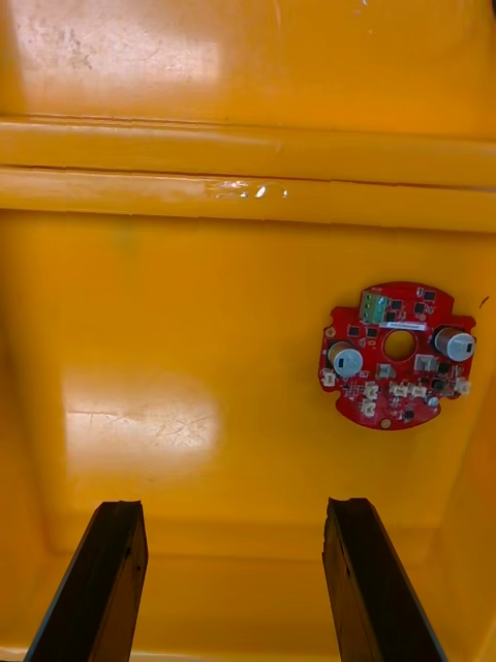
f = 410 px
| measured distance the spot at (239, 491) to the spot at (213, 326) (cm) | 13 |
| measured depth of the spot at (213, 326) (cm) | 24 |
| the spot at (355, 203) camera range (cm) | 15 |
